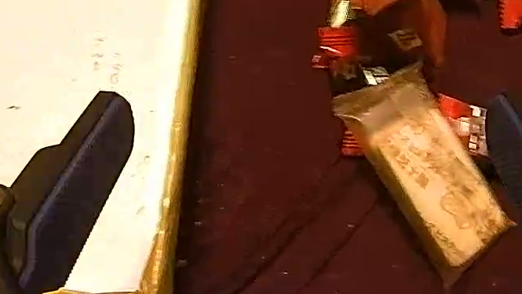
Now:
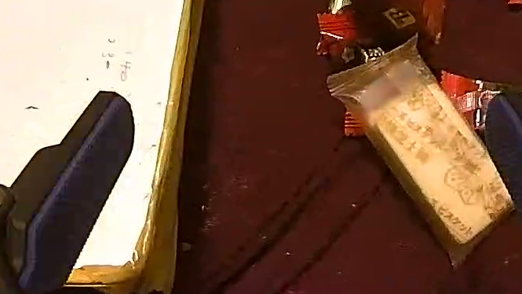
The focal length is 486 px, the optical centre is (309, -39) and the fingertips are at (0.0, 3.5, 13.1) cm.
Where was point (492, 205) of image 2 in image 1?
[484, 230]
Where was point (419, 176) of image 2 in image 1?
[418, 200]
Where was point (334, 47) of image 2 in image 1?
[335, 63]
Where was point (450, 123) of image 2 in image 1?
[449, 149]
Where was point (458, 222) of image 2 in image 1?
[453, 246]
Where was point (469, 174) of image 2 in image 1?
[464, 199]
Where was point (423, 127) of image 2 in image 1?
[424, 152]
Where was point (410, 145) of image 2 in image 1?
[412, 169]
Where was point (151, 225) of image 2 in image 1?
[160, 253]
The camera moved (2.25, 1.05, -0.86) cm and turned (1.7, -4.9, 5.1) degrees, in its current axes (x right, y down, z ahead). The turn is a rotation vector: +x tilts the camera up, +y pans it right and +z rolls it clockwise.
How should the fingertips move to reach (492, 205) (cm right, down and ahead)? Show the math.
In image 1: (484, 230)
Lens distortion: too large to triangulate
Estimated depth ≈ 16.4 cm
Right of the camera ≈ 7.2 cm
Down from the camera ≈ 9.6 cm
Offset = (right, down, depth) - fingertips = (7.2, 9.6, 16.4) - (0.0, 3.5, 13.1) = (7.2, 6.1, 3.3) cm
Between the fingers? no
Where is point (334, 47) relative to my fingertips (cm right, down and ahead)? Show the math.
In image 1: (335, 63)
Lens distortion: small
Without the rotation = (335, 63) rotated by (-1.7, 4.9, -5.1) degrees = (387, 75)
Shift in x = 387 - 334 = 53 px
Pixels from centre = 387 - 309 = 78 px
Depth = (focal length × move right - pixels from centre × move ahead) / shift = (486 × 2.25 - 78 × (-0.86)) / 53 = (1093.5 - (-67.08)) / 53 = 1160.58 / 53 = 21.9 cm
Right of the camera = (x - centre x) × depth / focal length = (334 - 309) × 21.9 / 486 = 1.1 cm
Down from the camera = (y - centre y) × depth / focal length = (47 - (-39)) × 21.9 / 486 = 3.9 cm
Offset = (right, down, depth) - fingertips = (1.1, 3.9, 21.9) - (0.0, 3.5, 13.1) = (1.1, 0.4, 8.8) cm
Between the fingers? no
